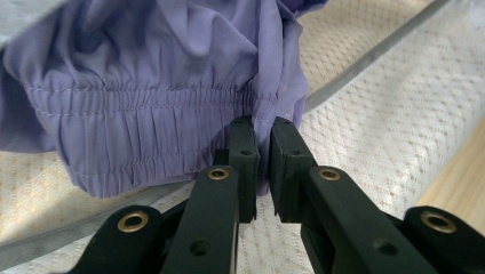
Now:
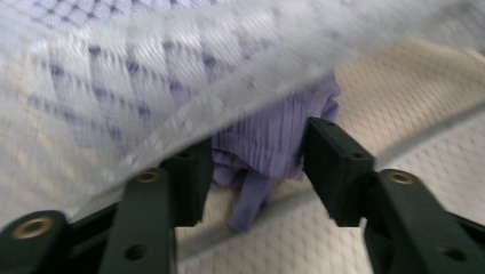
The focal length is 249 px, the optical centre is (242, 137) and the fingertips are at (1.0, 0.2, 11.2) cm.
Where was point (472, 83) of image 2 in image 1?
[383, 22]
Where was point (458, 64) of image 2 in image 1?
[368, 3]
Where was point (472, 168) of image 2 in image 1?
[386, 99]
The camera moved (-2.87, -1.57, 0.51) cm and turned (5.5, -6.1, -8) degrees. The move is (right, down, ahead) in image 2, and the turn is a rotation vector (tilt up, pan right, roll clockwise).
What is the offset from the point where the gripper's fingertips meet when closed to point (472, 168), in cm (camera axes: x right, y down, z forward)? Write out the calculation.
In image 1: (386, 99)
Lens distortion: small
Corrected for the turn = (386, 99) rotated by (-5.5, 6.1, 8) degrees = (425, 145)
Disparity in x = 425 − 472 = -47 px
Pixels from centre = 425 − 242 = 183 px
Depth = (focal length × move right − pixels from centre × move ahead) / disparity = (249 × (-2.87) − 183 × 0.51) / (-47) = (-714.63 − 93.33) / (-47) = -807.96 / (-47) = 17.2 cm
Right of the camera ≈ 16.1 cm
Down from the camera ≈ 2.2 cm
Offset = (right, down, depth) − fingertips = (16.1, 2.2, 17.2) − (1.0, 0.2, 11.2) = (15.1, 2.0, 6.0) cm
Between the fingers? no
